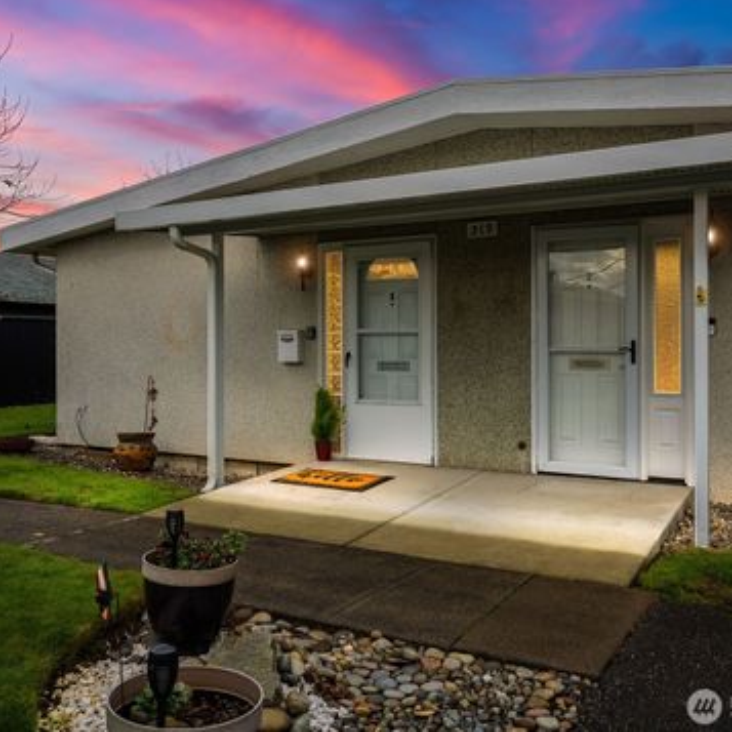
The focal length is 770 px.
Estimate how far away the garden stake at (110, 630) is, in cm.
194.0
